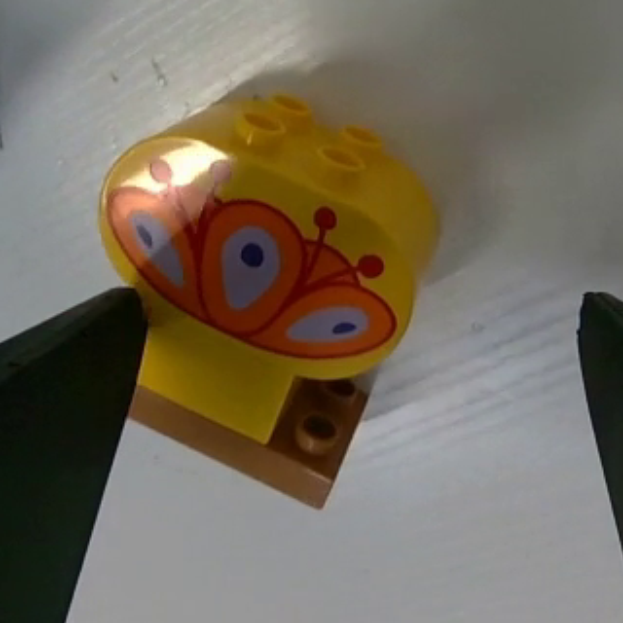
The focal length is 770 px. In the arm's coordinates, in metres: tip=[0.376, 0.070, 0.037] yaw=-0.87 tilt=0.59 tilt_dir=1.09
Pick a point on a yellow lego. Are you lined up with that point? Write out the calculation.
Yellow lego: at (267, 228)
Where the gripper would land: (357, 310)
Error right in the picture ≈ -0.015 m
Error up in the picture ≈ 0.018 m
Picture right, in the arm's axes = (cos(yaw), sin(yaw)) = (cos(-0.87), sin(-0.87)) = (0.645, -0.764)
Picture up, in the arm's axes = (-sin(yaw), cos(yaw)) = (0.764, 0.645)
Move = error right × picture right + error up × picture up = -0.015 × (0.645, -0.764) + 0.018 × (0.764, 0.645) = (0.004, 0.023) m
New position = tip + move = (0.376, 0.070) + (0.004, 0.023) = (0.380, 0.093) m
Distance to move = √(0.004² + 0.023²) = 0.023 m
Lined up (within 0.02 m)? 0.023 ≥ 0.02, so no
